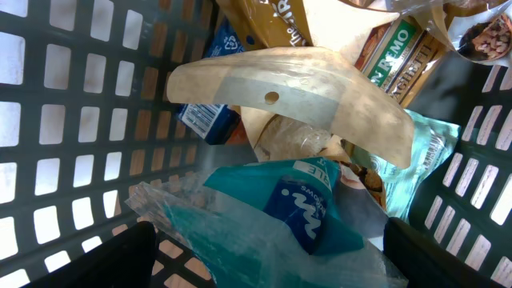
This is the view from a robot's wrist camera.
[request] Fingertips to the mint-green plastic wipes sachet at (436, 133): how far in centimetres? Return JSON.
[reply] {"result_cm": 16.4}
